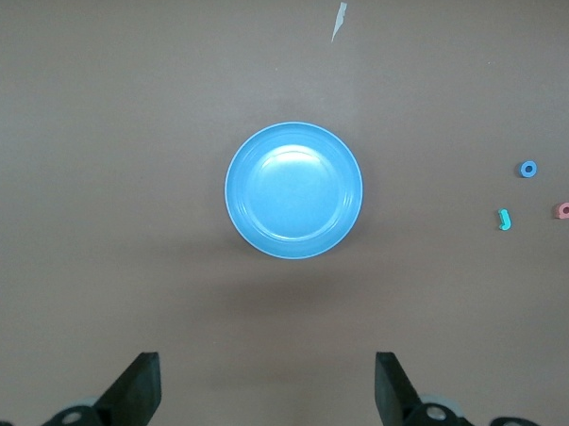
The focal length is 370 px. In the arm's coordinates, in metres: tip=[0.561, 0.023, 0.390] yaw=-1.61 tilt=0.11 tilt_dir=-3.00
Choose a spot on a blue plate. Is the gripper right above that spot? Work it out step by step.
Blue plate: pixel (293, 179)
Going straight down, the gripper lands at: (279, 214)
Gap right in the picture ≈ 0.023 m
Gap up in the picture ≈ 0.051 m
Picture right, in the arm's axes = (cos(yaw), sin(yaw)) = (cos(-1.61), sin(-1.61)) = (-0.039, -0.999)
Picture up, in the arm's axes = (-sin(yaw), cos(yaw)) = (0.999, -0.039)
Move = gap right × picture right + gap up × picture up = 0.023 × (-0.039, -0.999) + 0.051 × (0.999, -0.039) = (0.050, -0.025) m
New position = tip + move = (0.561, 0.023) + (0.050, -0.025) = (0.611, -0.002) m
Distance to move = √(0.050² + (-0.025)²) = 0.056 m
Lined up (within 0.02 m)? 0.056 ≥ 0.02, so no
